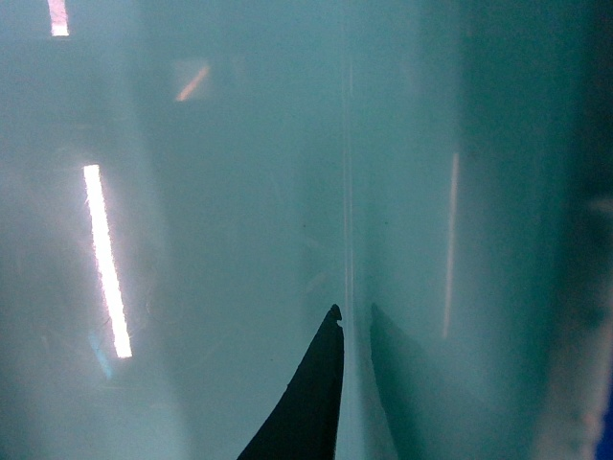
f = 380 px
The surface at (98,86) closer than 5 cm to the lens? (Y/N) N.
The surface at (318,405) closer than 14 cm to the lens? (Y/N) Y.
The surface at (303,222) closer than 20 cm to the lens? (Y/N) Y.
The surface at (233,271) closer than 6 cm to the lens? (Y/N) N.
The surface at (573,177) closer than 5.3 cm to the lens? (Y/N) N.
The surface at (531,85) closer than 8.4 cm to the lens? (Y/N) Y.
